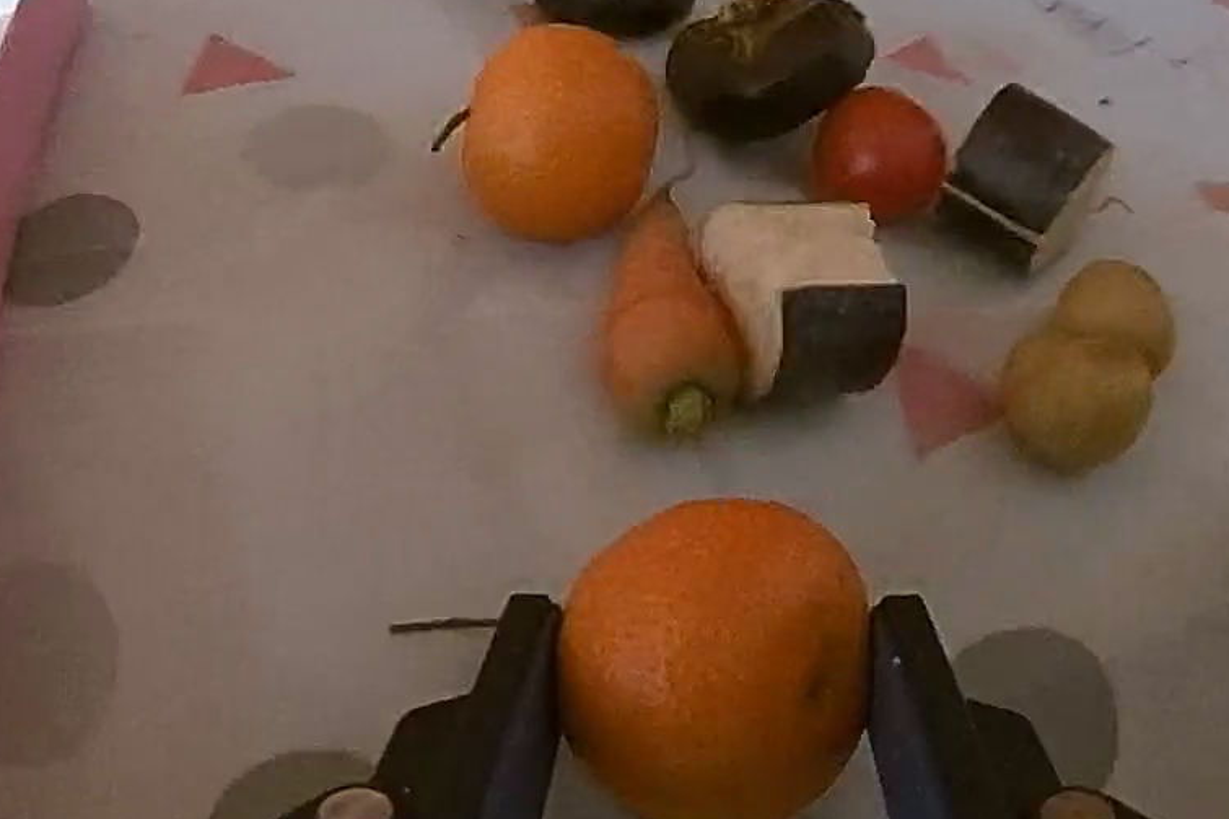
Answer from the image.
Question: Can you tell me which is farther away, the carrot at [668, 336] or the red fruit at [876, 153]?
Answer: the red fruit

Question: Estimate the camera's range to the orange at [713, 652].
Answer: about 102 millimetres

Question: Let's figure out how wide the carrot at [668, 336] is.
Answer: about 21 millimetres

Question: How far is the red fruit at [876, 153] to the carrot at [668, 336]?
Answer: about 72 millimetres

